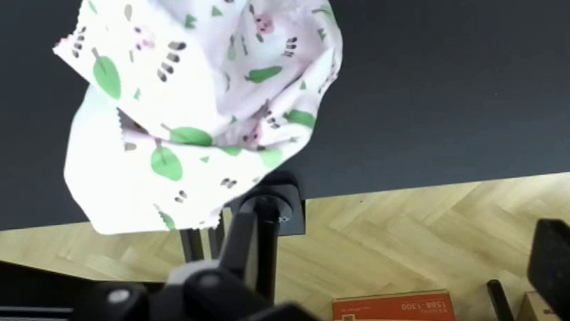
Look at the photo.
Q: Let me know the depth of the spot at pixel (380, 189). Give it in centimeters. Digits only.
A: 53.6
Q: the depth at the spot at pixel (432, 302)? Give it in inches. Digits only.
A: 69.7
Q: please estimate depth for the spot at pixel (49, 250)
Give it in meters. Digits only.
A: 1.752
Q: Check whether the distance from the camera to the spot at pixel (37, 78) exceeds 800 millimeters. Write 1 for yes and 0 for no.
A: 0
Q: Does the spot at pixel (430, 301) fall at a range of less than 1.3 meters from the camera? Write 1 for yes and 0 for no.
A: 0
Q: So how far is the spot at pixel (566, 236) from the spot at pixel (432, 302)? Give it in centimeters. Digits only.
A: 175.7
